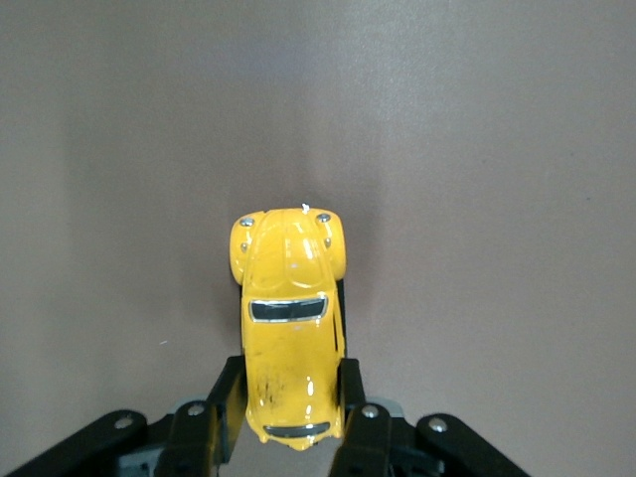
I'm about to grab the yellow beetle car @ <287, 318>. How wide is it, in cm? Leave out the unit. 3.7
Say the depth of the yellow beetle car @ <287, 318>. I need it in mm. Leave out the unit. 138
